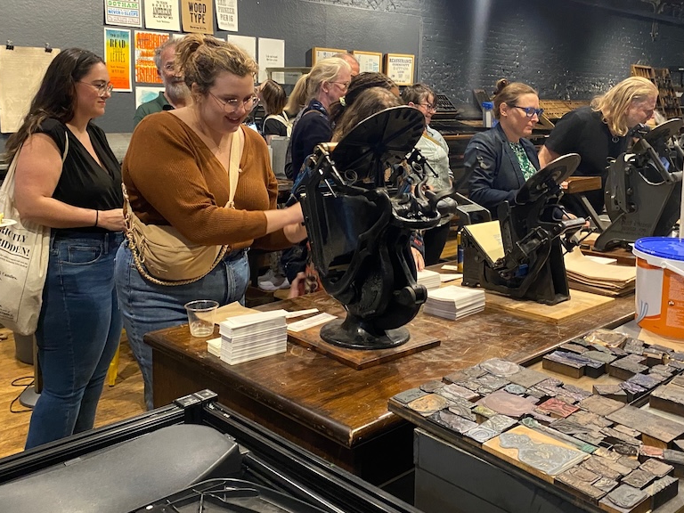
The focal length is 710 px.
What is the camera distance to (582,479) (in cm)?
95

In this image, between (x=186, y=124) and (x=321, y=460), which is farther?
(x=186, y=124)

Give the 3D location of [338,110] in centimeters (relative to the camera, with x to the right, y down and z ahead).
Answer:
(-1, -60, 293)

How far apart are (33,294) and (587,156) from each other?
3151 millimetres

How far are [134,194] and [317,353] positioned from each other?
732 mm

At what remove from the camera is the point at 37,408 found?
7.91 feet

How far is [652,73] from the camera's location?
10.4 meters

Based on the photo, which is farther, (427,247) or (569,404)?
(427,247)

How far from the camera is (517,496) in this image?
1025 millimetres

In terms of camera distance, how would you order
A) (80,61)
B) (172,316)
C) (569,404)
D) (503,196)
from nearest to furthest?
(569,404)
(172,316)
(80,61)
(503,196)

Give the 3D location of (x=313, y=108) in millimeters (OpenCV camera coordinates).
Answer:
(-142, -749, 3594)

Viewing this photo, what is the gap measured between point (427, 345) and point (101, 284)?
1.29 m

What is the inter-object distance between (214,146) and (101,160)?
81 cm

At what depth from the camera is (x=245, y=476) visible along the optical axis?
0.74 metres

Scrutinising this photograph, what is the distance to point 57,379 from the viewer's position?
240 cm

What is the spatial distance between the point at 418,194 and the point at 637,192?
5.33ft

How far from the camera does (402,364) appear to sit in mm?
1635

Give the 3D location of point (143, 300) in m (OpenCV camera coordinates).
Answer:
(-0.58, 0.13, 2.07)

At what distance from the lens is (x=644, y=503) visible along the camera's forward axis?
0.92 metres

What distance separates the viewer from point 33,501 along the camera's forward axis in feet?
2.05

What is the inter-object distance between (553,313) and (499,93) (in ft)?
6.00

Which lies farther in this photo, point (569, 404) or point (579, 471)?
point (569, 404)

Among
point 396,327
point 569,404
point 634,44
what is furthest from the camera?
point 634,44
